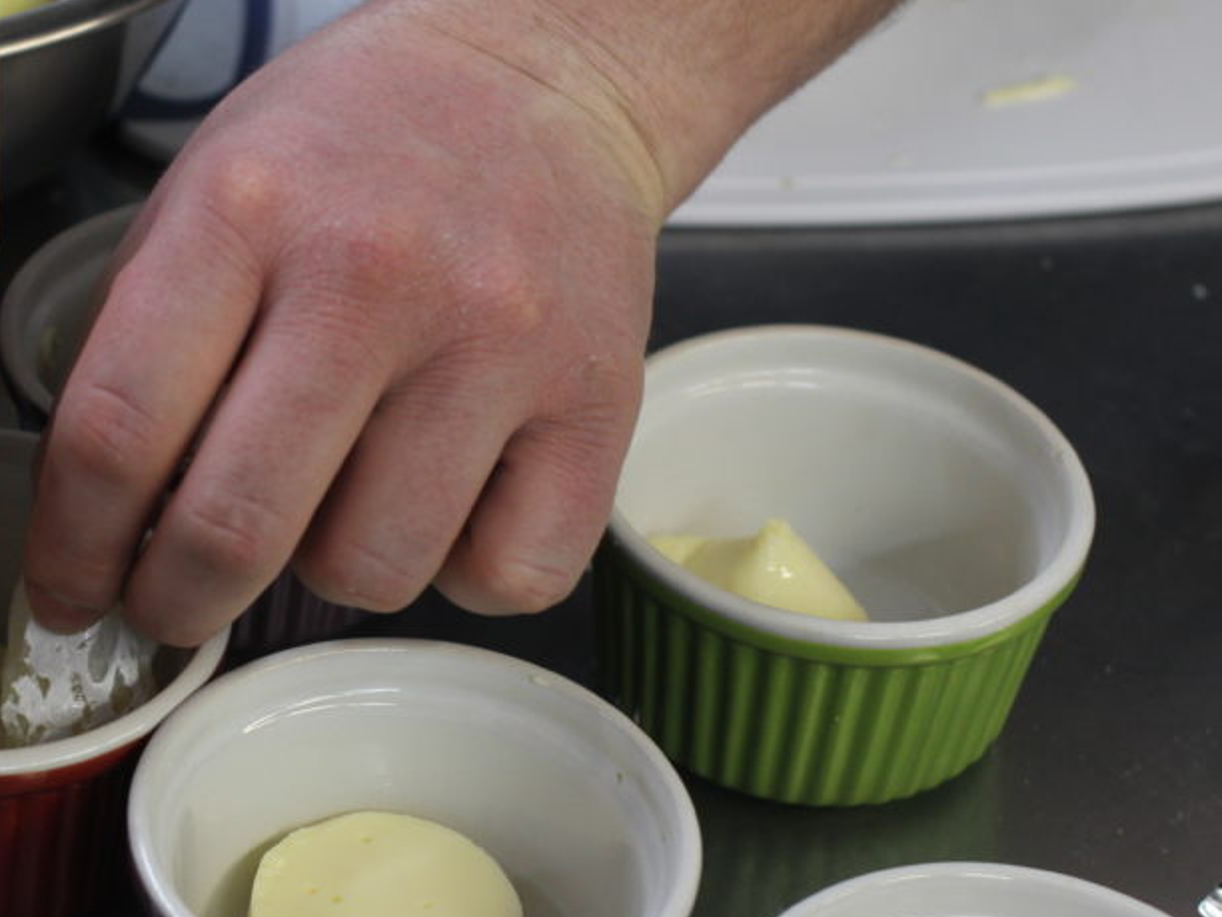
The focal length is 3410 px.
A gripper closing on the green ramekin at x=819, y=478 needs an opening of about 3.5 inches.
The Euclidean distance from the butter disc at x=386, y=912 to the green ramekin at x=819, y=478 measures 6.2 inches.
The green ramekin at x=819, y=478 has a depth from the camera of 26.0 inches.
